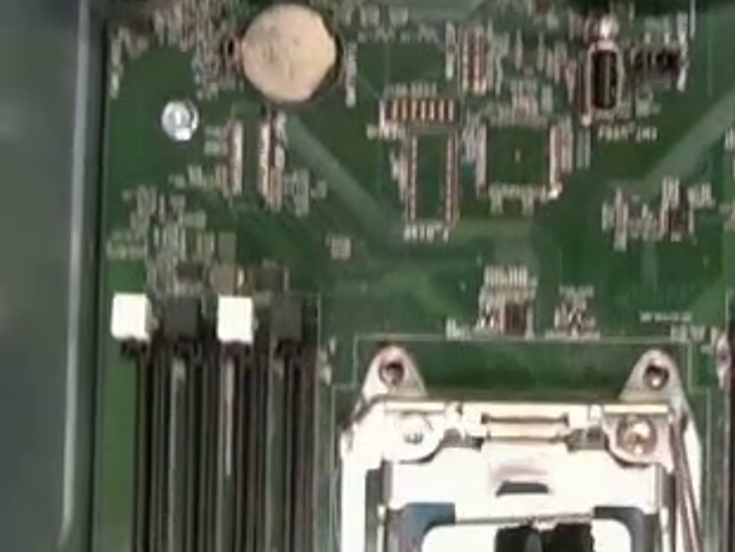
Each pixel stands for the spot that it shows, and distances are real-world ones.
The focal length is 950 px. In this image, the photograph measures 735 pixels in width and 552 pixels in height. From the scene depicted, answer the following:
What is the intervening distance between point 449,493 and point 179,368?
0.062m

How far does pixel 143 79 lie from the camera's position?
205mm

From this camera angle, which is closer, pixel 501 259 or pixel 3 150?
pixel 3 150

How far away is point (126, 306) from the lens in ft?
0.622

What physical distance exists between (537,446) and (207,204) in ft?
0.281

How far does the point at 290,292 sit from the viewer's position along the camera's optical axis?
0.671 ft

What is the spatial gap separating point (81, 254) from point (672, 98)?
5.04 inches

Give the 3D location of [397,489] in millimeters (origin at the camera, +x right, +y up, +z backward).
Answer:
(7, -43, -200)

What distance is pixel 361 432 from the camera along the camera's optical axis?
0.202 m

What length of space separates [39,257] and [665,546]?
139 mm

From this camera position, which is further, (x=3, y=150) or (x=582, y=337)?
(x=582, y=337)

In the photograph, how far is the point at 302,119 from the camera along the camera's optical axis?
7.95 inches

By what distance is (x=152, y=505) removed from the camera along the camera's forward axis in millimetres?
208

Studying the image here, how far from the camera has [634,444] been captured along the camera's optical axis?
0.635 feet

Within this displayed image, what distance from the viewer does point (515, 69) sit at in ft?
0.644

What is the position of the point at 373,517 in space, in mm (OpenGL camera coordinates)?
(2, -50, -204)

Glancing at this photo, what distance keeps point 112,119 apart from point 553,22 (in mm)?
96

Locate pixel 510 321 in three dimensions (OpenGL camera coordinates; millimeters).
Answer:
(31, -9, -200)

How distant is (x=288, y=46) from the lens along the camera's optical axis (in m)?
0.195

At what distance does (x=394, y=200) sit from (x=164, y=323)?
52 millimetres

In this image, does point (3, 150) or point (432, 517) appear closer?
point (3, 150)
